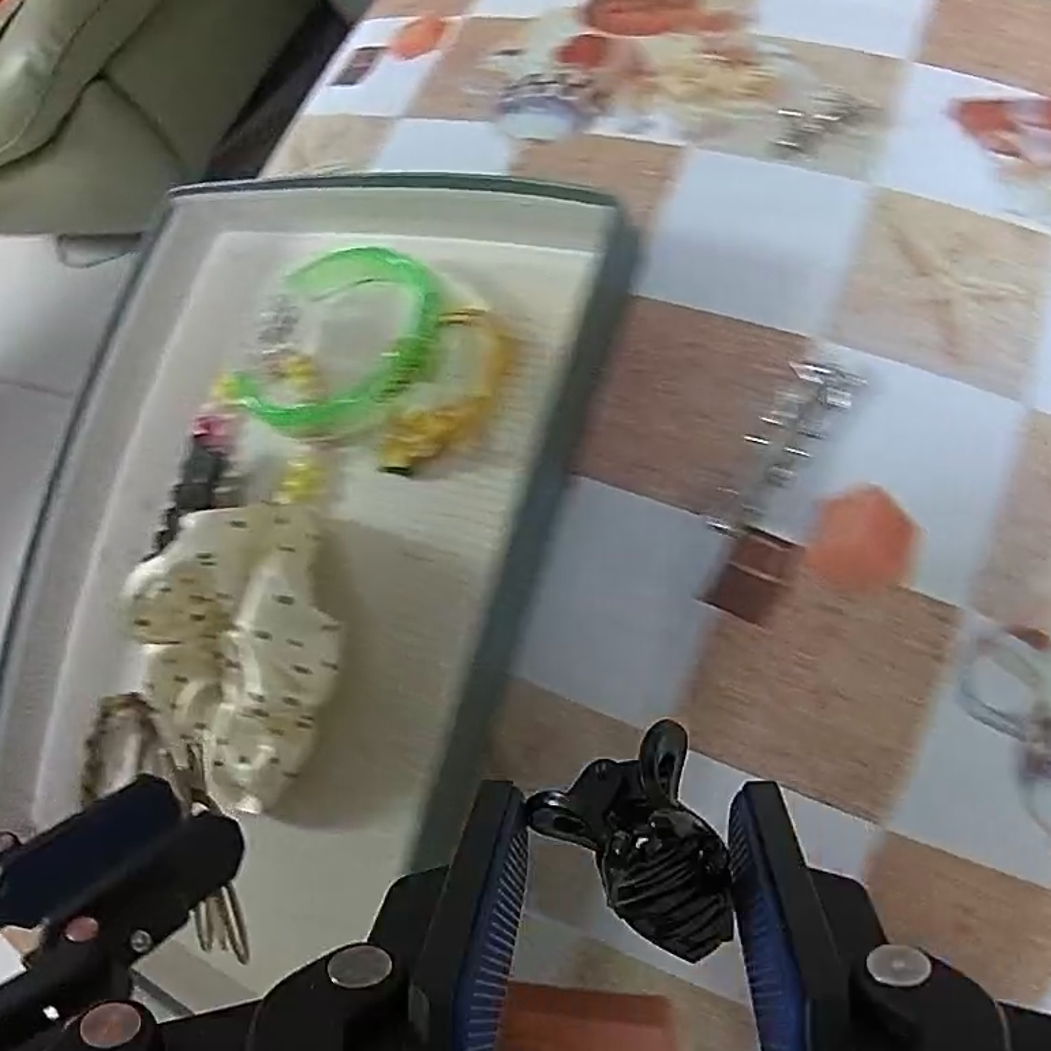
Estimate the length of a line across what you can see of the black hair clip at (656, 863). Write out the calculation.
True span ≈ 3.4 cm
Endpoints: (595, 760), (709, 952)
Span in pixels = √((709 - 595)² + (952 - 760)²) = 223 px
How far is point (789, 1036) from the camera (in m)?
0.069
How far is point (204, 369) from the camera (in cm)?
30.8
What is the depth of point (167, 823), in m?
0.177
